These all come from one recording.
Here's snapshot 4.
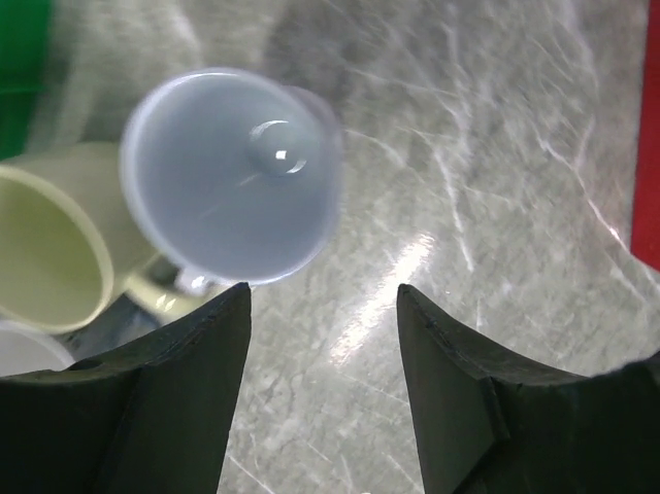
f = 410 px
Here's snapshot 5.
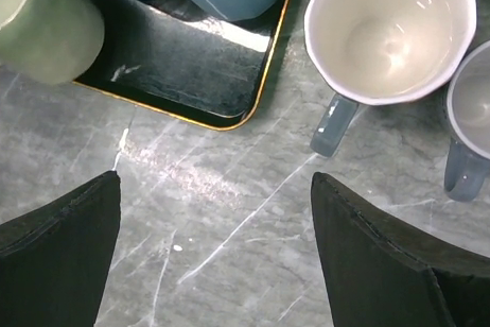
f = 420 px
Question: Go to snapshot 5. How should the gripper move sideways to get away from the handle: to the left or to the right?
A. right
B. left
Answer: B

